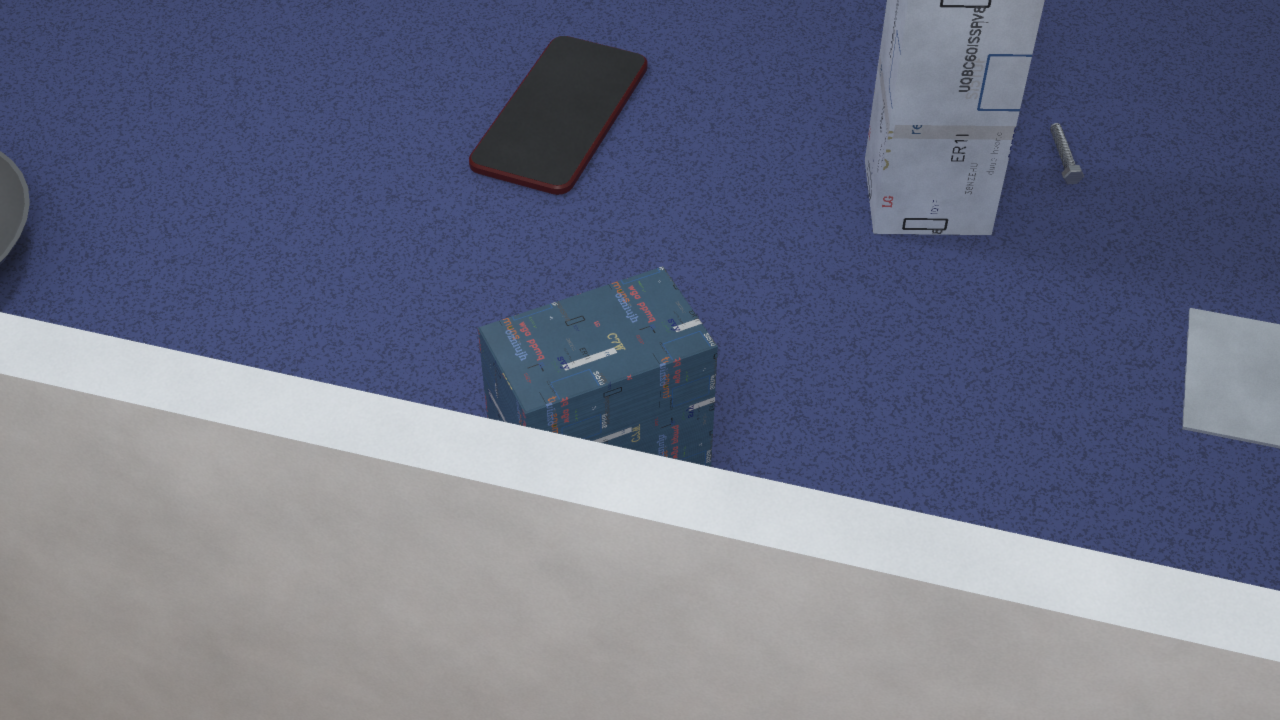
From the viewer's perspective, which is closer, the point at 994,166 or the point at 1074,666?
the point at 1074,666

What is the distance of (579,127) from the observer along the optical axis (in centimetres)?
110.6

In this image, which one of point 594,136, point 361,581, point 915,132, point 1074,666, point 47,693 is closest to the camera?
point 1074,666

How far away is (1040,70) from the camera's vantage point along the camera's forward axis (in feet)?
3.815

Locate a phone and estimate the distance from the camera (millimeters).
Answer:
(559, 115), 1115 millimeters

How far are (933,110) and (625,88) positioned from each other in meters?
0.252

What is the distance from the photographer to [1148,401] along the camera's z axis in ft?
3.126

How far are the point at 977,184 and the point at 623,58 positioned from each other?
28.7cm

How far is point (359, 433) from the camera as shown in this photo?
414 millimetres

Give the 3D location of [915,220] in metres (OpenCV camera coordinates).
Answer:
(0.178, -0.090, 1.038)

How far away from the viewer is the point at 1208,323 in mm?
992

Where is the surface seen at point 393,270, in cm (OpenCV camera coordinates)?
(-15.7, -5.7, 102.5)

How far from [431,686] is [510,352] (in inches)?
11.19

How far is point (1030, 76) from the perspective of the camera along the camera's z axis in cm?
115.8

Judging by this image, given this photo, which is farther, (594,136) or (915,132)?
(594,136)

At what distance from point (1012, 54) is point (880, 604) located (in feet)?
2.015

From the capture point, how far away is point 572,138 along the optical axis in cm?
109.9

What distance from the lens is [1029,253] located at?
1.036m
